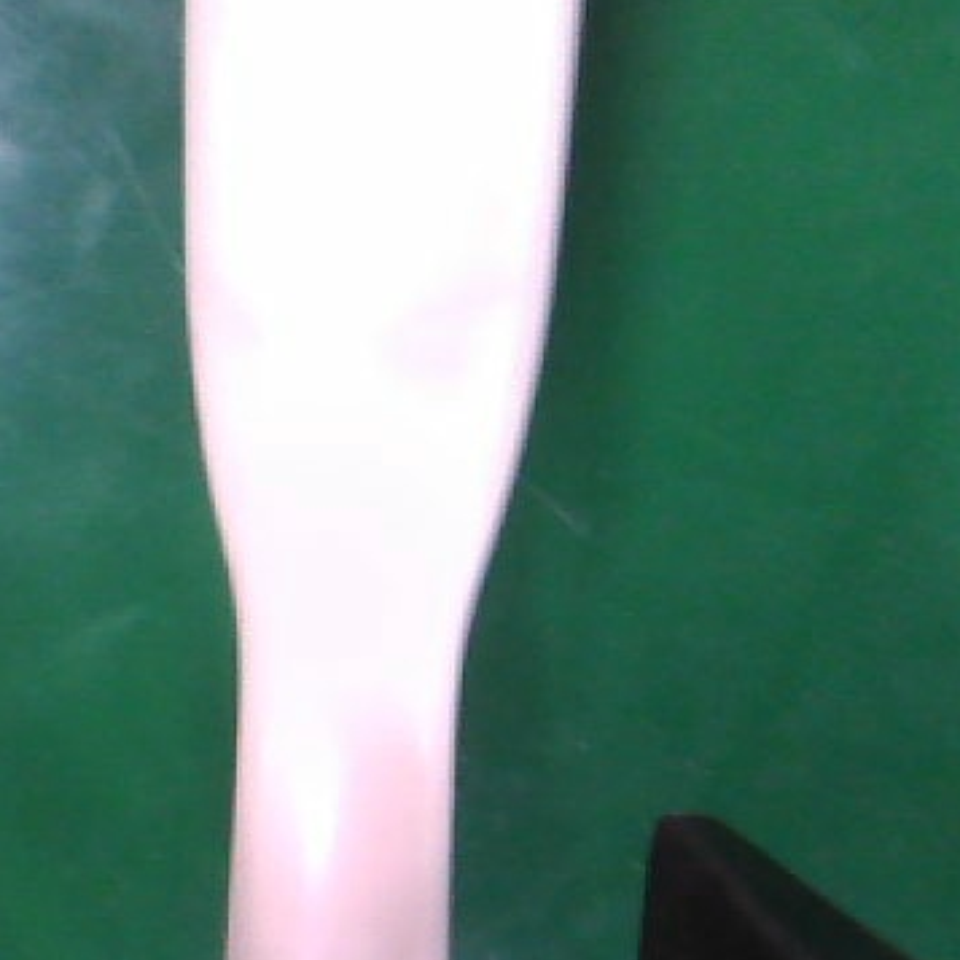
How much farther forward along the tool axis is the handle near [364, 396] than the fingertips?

0.040 metres more.

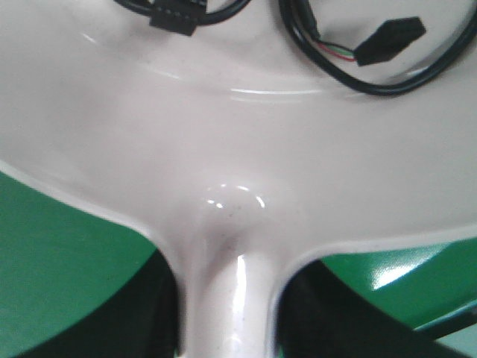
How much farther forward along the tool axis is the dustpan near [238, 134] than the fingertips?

0.028 metres more.

